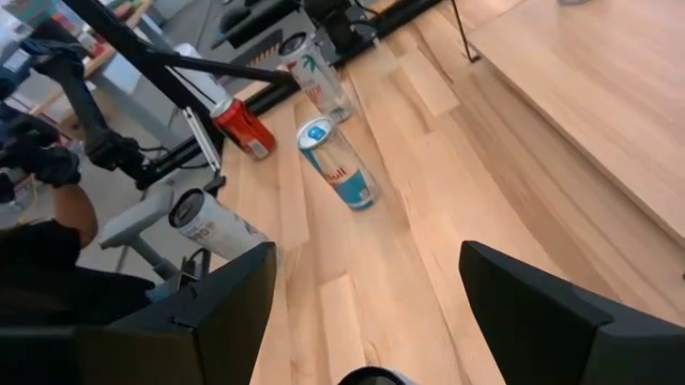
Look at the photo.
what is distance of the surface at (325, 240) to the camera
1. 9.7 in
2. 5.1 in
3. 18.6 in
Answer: 3
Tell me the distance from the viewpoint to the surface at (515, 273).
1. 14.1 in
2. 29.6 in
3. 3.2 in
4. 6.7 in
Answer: 3
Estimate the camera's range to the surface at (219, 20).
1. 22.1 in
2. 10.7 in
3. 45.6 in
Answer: 3
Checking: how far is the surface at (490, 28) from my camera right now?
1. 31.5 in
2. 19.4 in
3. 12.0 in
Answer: 2
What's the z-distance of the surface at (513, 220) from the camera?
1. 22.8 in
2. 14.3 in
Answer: 2
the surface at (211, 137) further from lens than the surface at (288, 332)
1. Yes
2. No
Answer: 1
